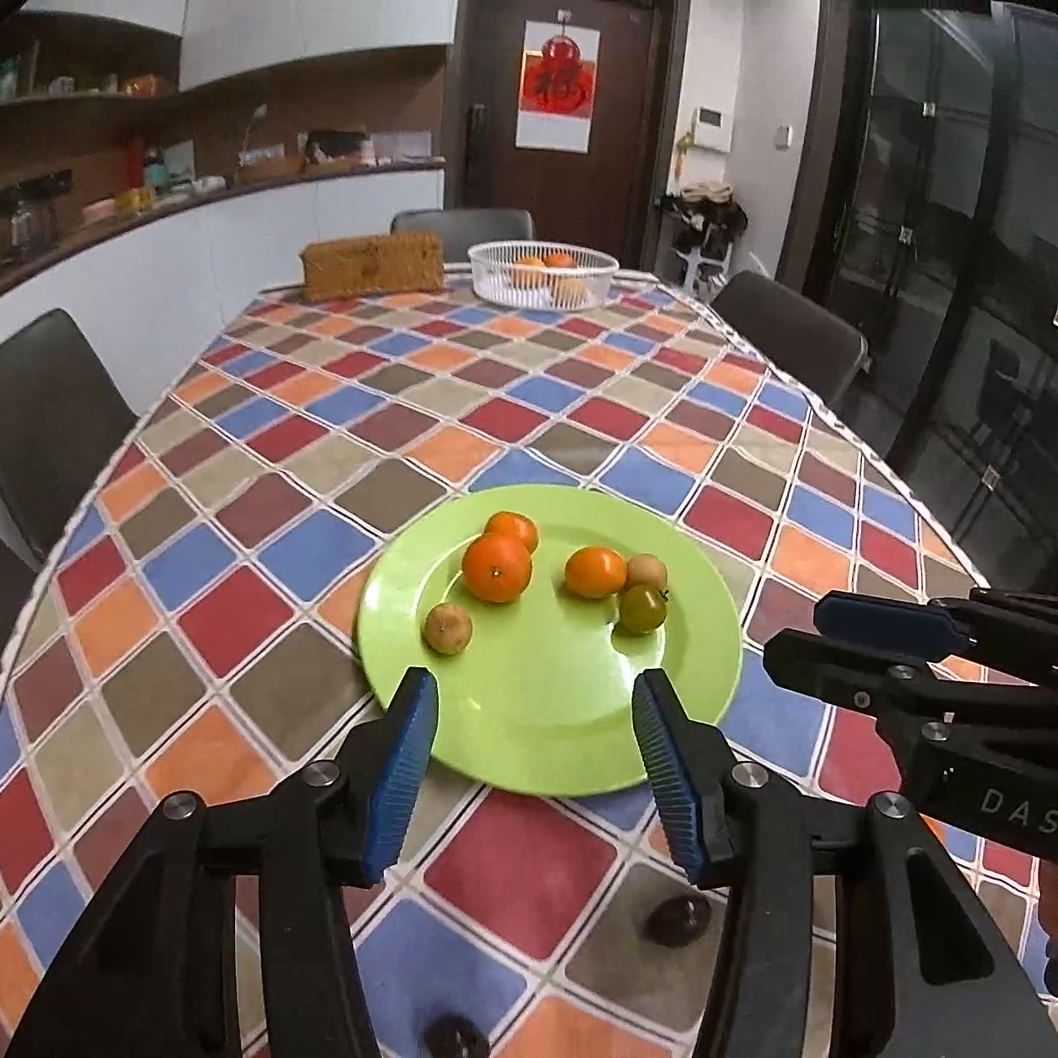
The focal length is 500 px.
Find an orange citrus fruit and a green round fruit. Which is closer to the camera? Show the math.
Orange citrus fruit: at (506, 523), depth ≈ 31.2 cm
Green round fruit: at (642, 608), depth ≈ 28.1 cm
Compare the depths: 28.1 < 31.2
Closer: green round fruit
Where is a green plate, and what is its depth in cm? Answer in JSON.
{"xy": [538, 692], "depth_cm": 26.1}
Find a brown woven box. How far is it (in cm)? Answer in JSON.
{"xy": [402, 262], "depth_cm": 74.8}
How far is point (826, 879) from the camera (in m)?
0.187
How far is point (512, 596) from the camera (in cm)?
28.9
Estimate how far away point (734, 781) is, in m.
0.075
